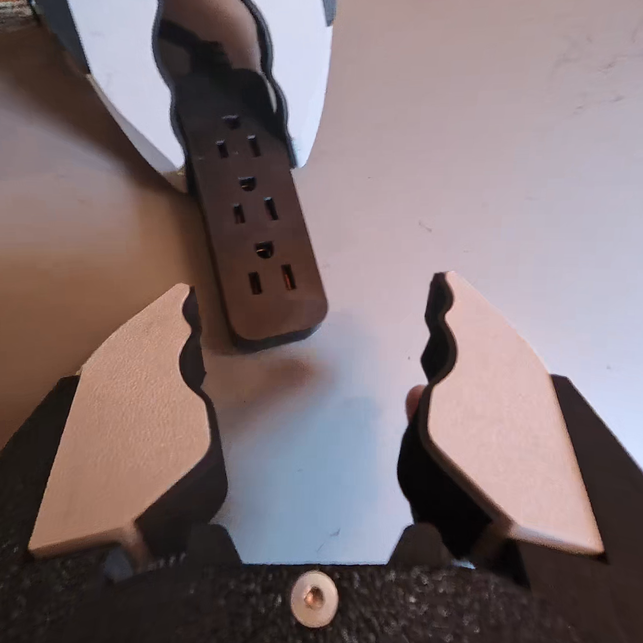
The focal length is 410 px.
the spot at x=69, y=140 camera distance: 18.1 centimetres
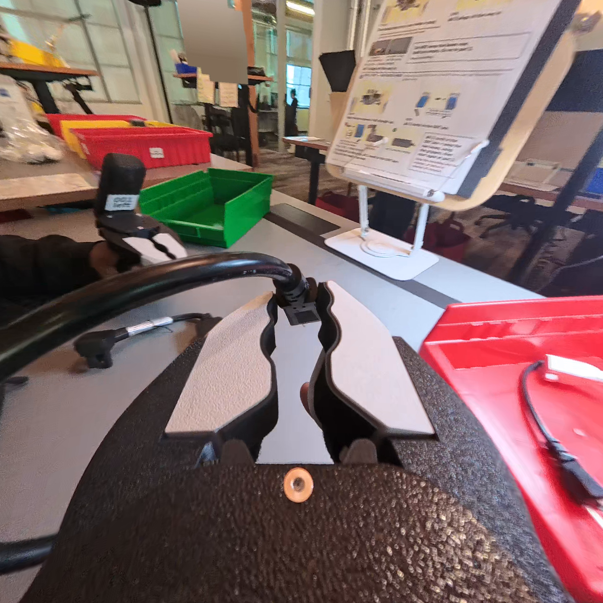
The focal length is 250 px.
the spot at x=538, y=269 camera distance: 204.2 centimetres
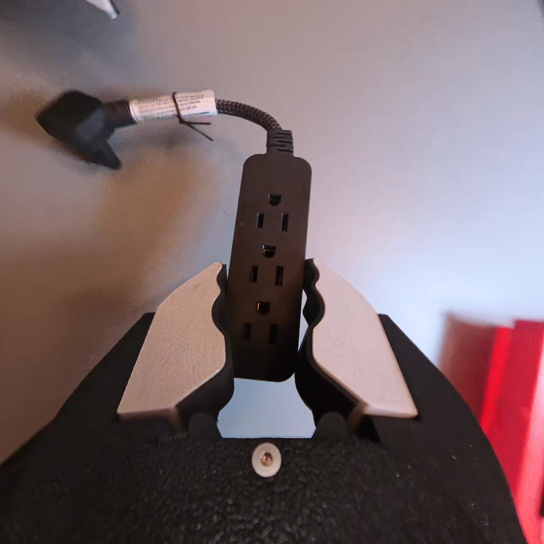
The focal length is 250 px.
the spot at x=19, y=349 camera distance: 18.9 centimetres
